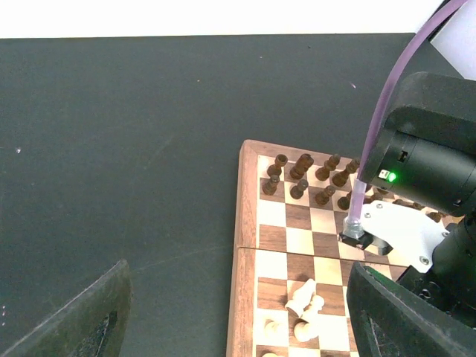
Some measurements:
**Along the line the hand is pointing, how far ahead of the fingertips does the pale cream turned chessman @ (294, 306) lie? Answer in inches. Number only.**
4.7

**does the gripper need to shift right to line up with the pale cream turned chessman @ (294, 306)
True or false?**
true

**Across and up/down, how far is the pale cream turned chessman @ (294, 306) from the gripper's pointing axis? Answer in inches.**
right: 1.9; down: 5.9

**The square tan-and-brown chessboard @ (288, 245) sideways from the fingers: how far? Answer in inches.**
right: 1.9

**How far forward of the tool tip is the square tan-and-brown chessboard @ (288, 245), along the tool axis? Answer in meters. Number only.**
0.180

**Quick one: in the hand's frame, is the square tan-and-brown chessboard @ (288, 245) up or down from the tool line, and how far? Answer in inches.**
down: 5.0

